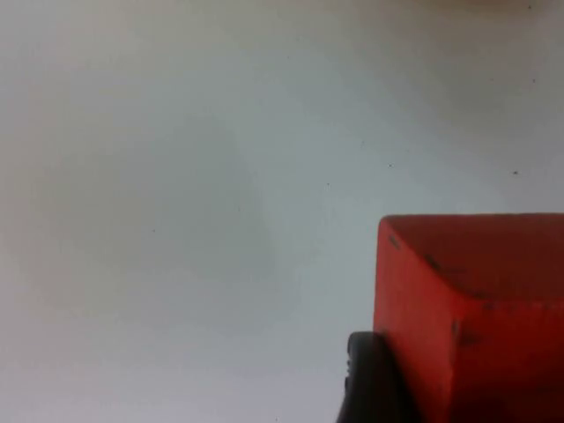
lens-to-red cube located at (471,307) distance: 7.8 cm
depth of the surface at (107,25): 30.5 cm
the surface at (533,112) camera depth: 31.4 cm
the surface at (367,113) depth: 30.9 cm
